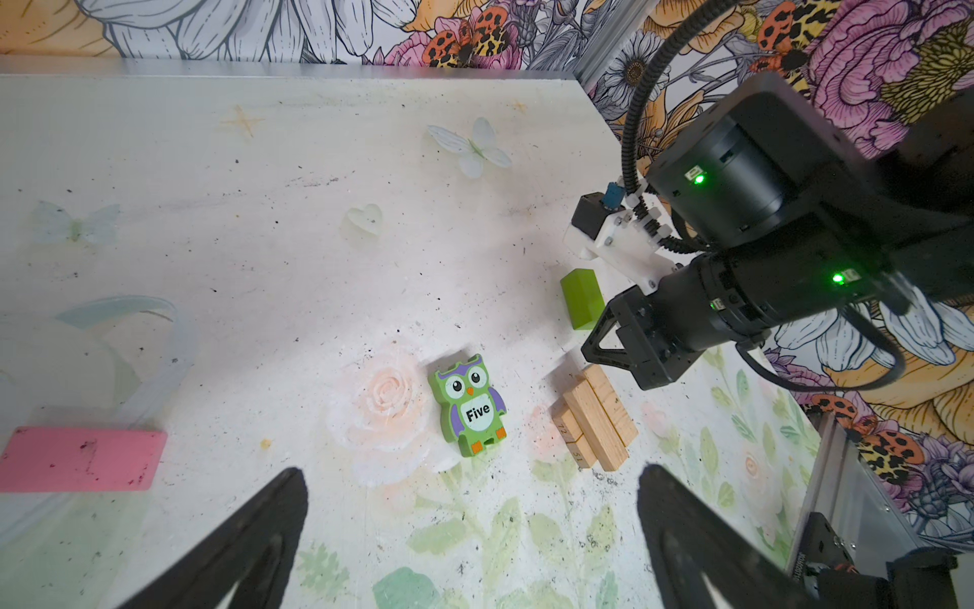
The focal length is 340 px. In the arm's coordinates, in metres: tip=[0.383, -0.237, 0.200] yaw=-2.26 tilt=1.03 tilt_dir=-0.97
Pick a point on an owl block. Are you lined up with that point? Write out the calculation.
Owl block: pixel (472, 402)
Going straight down, the gripper lands at: (363, 496)
Offset right in the picture ~ 0.076 m
Offset up in the picture ~ 0.063 m
Picture right, in the arm's axes = (cos(yaw), sin(yaw)) = (cos(-2.26), sin(-2.26)) = (-0.636, -0.772)
Picture up, in the arm's axes = (-sin(yaw), cos(yaw)) = (0.772, -0.636)
Move = offset right * picture right + offset up * picture up = 0.076 * (-0.636, -0.772) + 0.063 * (0.772, -0.636) = (0.000, -0.099) m
New position = tip + move = (0.383, -0.237) + (0.000, -0.099) = (0.383, -0.336) m
Length of the move = sqrt(0.000**2 + (-0.099)**2) = 0.099 m
Lined up (within 0.02 m)? 0.099 >= 0.02, so no
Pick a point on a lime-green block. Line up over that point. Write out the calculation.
Lime-green block: pixel (580, 284)
Going straight down, the gripper lands at: (363, 496)
Offset right in the picture ~ 0.207 m
Offset up in the picture ~ 0.194 m
Picture right, in the arm's axes = (cos(yaw), sin(yaw)) = (cos(-2.26), sin(-2.26)) = (-0.636, -0.772)
Picture up, in the arm's axes = (-sin(yaw), cos(yaw)) = (0.772, -0.636)
Move = offset right * picture right + offset up * picture up = 0.207 * (-0.636, -0.772) + 0.194 * (0.772, -0.636) = (0.018, -0.283) m
New position = tip + move = (0.383, -0.237) + (0.018, -0.283) = (0.401, -0.520) m
Length of the move = sqrt(0.018**2 + (-0.283)**2) = 0.284 m
Lined up already (within 0.02 m)? 0.284 >= 0.02, so no
